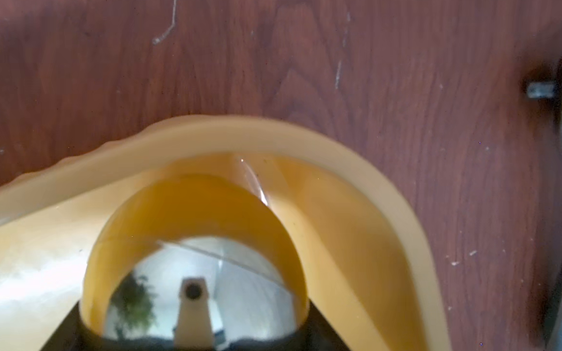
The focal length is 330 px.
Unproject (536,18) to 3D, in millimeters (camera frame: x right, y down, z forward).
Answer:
(97, -59, 152)

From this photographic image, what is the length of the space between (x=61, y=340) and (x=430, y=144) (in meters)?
0.148

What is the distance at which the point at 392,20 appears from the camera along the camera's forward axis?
0.428 ft

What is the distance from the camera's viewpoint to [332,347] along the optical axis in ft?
0.273

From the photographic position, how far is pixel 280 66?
0.121m

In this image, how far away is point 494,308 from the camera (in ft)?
0.666

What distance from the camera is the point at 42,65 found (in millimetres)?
91

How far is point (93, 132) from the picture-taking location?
10.4cm

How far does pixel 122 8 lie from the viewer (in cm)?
9.5

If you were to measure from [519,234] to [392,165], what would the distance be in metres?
0.078

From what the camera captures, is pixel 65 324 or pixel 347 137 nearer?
pixel 65 324

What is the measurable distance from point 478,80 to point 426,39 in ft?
0.099

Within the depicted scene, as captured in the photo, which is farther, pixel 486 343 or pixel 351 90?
pixel 486 343

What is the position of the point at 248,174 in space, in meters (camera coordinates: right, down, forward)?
(-0.014, -0.001, 0.129)

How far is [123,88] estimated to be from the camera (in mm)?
103

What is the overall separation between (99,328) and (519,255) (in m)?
0.195

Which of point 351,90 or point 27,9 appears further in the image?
point 351,90
